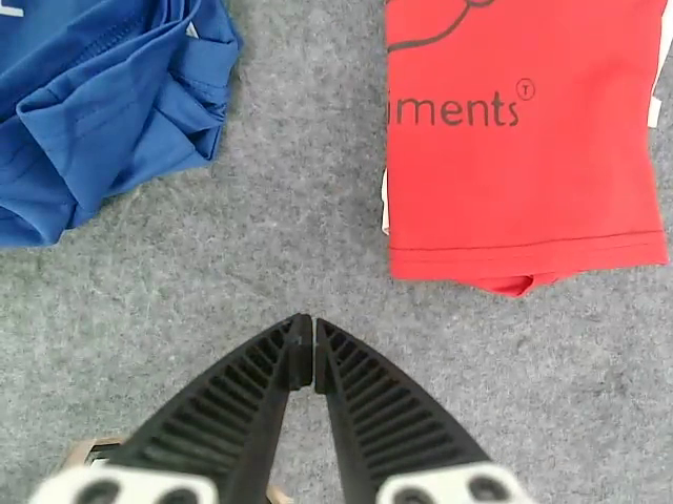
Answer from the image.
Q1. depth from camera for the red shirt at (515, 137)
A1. around 24.3cm

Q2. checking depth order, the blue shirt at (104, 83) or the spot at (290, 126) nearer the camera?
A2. the blue shirt at (104, 83)

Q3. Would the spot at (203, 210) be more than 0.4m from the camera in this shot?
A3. no

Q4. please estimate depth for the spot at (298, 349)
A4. around 12.3cm

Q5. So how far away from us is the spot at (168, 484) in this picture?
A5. around 7.2cm

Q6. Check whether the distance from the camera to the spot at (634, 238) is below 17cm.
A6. no

